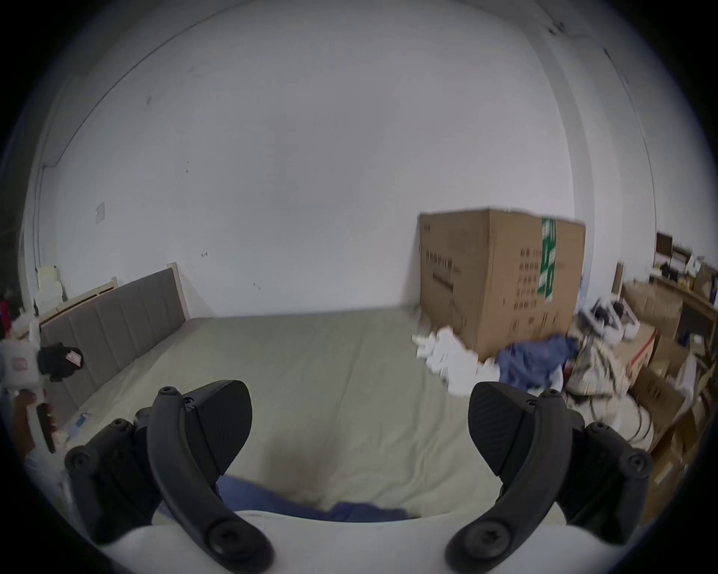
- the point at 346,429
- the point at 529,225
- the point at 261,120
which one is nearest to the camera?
the point at 346,429

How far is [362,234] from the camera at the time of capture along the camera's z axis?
108.8 cm

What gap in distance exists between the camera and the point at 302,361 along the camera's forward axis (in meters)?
0.716

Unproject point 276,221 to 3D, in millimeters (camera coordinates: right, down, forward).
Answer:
(-436, -350, 1042)

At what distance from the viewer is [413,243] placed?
1112 millimetres

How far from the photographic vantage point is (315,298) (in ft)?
3.828

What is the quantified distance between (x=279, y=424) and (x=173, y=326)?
1.078m

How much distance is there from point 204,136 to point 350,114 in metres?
0.896

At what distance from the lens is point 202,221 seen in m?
1.006

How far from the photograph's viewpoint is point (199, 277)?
1.098 m

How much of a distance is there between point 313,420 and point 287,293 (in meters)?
0.807

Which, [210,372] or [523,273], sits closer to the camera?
[523,273]

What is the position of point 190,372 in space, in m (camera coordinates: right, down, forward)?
(-0.638, 0.324, 0.602)

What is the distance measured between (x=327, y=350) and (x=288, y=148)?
1.016 meters

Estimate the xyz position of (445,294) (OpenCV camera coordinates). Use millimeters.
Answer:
(357, 27, 827)

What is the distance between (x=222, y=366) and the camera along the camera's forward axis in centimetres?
66.0

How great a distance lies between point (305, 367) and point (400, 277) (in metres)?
0.719

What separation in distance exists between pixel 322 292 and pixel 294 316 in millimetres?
204

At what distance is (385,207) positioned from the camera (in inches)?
41.37

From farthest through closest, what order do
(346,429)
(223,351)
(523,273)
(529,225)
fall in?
(223,351) > (523,273) > (529,225) > (346,429)

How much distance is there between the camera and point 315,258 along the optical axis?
43.63 inches

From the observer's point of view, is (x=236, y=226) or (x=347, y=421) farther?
(x=236, y=226)

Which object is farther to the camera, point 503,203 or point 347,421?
point 503,203
